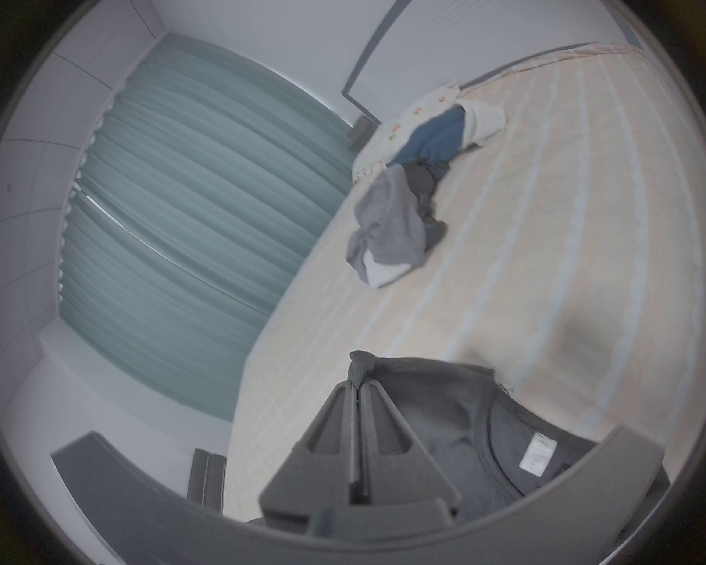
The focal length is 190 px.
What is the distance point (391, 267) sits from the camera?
1.053ft

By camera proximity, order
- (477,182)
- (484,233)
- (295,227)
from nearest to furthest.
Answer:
(484,233) < (477,182) < (295,227)

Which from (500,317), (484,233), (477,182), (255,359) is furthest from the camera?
(255,359)

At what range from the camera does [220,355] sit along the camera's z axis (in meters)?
1.516

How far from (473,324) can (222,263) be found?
1637mm

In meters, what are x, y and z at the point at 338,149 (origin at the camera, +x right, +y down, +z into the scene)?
(-0.115, -1.088, 1.361)

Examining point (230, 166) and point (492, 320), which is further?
point (230, 166)

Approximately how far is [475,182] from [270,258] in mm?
1454

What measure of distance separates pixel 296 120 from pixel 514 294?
1721mm

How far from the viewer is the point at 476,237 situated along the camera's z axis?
23.7 cm

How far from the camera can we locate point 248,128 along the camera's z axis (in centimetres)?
106.6

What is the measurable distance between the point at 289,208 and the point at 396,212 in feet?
4.301

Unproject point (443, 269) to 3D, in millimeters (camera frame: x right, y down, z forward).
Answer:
(133, -19, 262)

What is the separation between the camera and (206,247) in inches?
48.97

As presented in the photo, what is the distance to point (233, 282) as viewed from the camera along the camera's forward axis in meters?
1.397

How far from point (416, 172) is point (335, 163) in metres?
1.311

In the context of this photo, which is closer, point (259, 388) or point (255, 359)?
point (259, 388)

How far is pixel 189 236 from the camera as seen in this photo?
1.169m

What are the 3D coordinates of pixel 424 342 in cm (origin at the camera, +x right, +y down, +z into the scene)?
(9.3, 7.6, 23.0)

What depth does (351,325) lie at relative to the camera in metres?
0.387

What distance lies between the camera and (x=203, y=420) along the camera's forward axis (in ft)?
5.069

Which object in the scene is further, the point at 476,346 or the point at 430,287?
the point at 430,287

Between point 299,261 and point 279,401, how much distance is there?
1.192 metres
